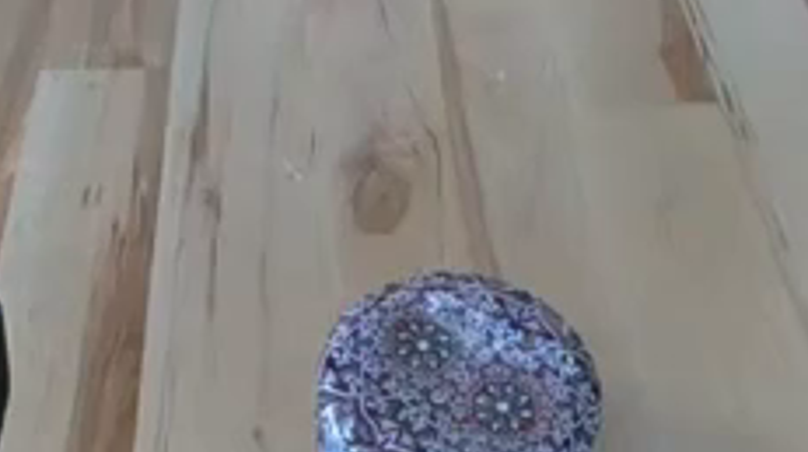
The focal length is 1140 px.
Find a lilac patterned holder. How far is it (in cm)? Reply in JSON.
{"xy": [456, 373], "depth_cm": 24.9}
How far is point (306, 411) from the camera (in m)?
0.288
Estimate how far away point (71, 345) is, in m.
0.302
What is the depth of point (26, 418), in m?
0.287
